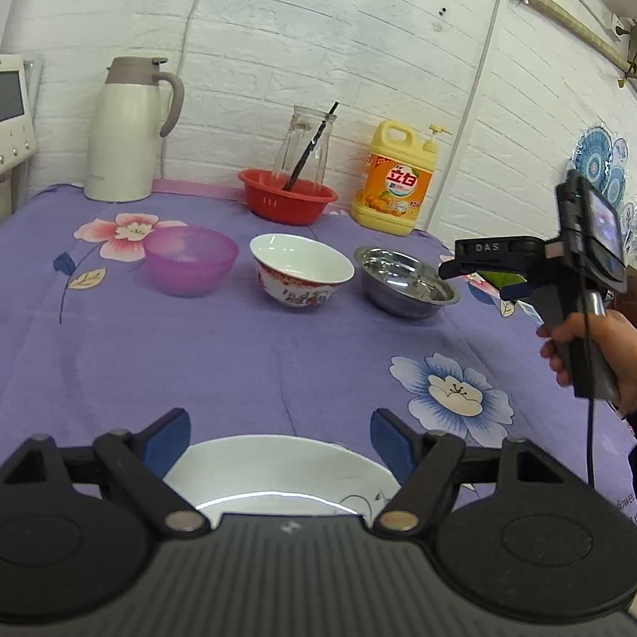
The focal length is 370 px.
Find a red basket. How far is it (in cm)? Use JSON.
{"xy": [300, 207], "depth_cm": 58.5}
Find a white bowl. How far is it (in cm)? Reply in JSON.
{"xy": [305, 266], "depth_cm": 42.3}
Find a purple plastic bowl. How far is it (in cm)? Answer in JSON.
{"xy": [174, 266], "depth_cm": 31.6}
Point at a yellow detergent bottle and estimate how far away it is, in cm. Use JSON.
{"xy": [400, 166], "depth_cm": 65.7}
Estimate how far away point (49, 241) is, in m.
0.376
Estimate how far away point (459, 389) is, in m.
0.336
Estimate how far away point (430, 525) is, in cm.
6.1
